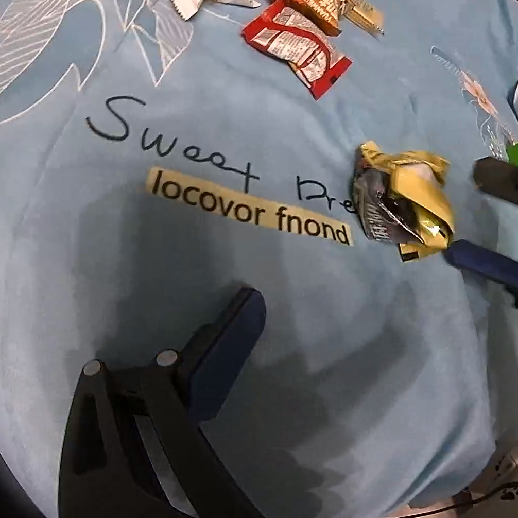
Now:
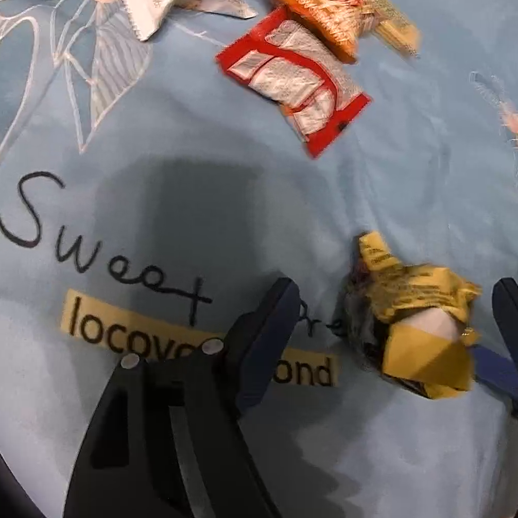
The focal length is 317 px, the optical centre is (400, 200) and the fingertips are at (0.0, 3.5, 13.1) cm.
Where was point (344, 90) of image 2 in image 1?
[333, 54]
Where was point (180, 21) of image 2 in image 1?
[208, 8]
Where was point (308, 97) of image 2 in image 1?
[309, 57]
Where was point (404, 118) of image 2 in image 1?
[378, 76]
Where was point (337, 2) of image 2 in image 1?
out of view
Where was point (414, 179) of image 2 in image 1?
[393, 117]
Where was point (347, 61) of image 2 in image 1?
[333, 33]
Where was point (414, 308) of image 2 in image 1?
[408, 163]
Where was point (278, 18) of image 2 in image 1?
[280, 5]
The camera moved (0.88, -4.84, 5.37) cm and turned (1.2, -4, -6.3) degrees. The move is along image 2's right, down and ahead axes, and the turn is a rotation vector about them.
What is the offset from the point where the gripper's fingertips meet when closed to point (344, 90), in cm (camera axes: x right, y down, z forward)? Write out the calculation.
In image 1: (333, 54)
Lens distortion: too large to triangulate
Depth ≈ 17.1 cm
Right of the camera ≈ -3.2 cm
Down from the camera ≈ -6.2 cm
Offset = (right, down, depth) − fingertips = (-3.2, -6.2, 17.1) − (0.0, 3.5, 13.1) = (-3.2, -9.7, 4.0) cm
Between the fingers? no
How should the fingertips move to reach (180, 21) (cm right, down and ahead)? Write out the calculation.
In image 1: (208, 8)
Lens distortion: too large to triangulate
Depth ≈ 11.3 cm
Right of the camera ≈ -11.2 cm
Down from the camera ≈ -9.1 cm
Offset = (right, down, depth) − fingertips = (-11.2, -9.1, 11.3) − (0.0, 3.5, 13.1) = (-11.2, -12.6, -1.8) cm
Between the fingers? no
